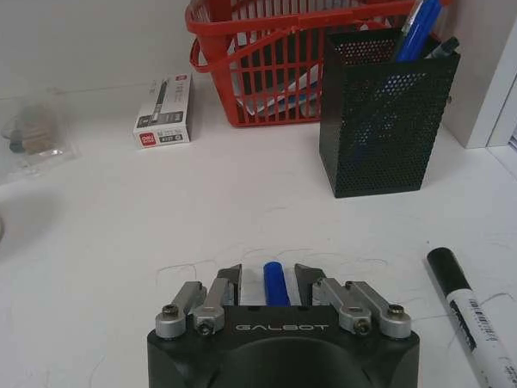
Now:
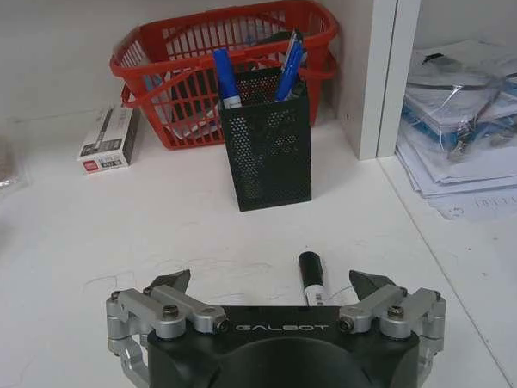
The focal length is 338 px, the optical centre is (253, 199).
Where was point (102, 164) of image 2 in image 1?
[161, 138]
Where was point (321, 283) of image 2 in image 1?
[469, 287]
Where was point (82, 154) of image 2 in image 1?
[138, 125]
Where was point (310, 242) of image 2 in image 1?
[434, 237]
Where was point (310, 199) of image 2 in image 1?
[418, 188]
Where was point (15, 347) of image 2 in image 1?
[77, 344]
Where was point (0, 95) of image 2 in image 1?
[43, 61]
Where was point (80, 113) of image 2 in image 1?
[126, 87]
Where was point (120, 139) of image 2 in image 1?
[180, 112]
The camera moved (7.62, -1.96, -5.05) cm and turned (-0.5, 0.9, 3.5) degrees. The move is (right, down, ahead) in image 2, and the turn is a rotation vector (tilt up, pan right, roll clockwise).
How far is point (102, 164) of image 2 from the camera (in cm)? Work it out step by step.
Match in image 1: (161, 138)
Lens distortion: small
With the camera's turn undone = (161, 138) rotated by (0.5, -0.9, -3.5) degrees = (151, 141)
Disparity in x = 151 − 102 = 49 px
Pixels from centre = 151 − 253 = -102 px
Depth = (focal length × move right − pixels from centre × move ahead) / disparity = (338 × 7.62 − (-102) × (-5.05)) / 49 = (2575.56 − 515.1) / 49 = 2060.46 / 49 = 42.1 cm
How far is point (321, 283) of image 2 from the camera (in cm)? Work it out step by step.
Match in image 1: (469, 287)
Lens distortion: small
With the camera's turn undone = (469, 287) rotated by (0.5, -0.9, -3.5) degrees = (466, 270)
Disparity in x = 466 − 321 = 145 px
Pixels from centre = 466 − 253 = 213 px
Depth = (focal length × move right − pixels from centre × move ahead) / disparity = (338 × 7.62 − 213 × (-5.05)) / 145 = (2575.56 − (-1075.65)) / 145 = 3651.21 / 145 = 25.2 cm
